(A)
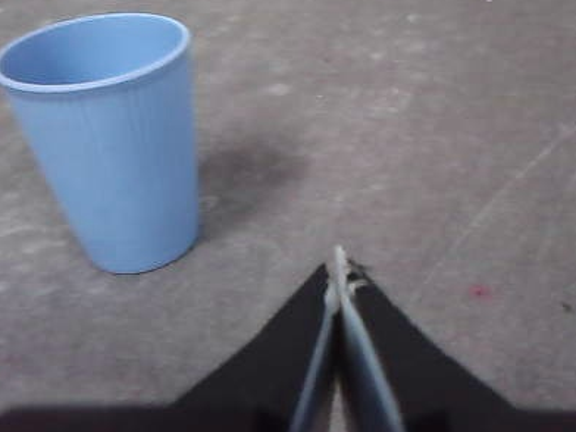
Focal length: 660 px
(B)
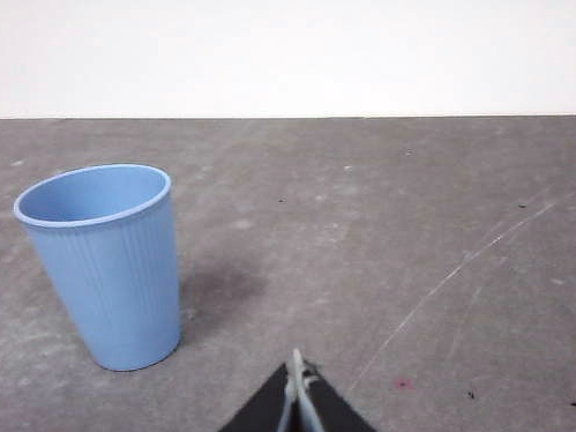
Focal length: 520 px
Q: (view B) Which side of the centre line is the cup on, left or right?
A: Left.
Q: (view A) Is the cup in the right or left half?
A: Left.
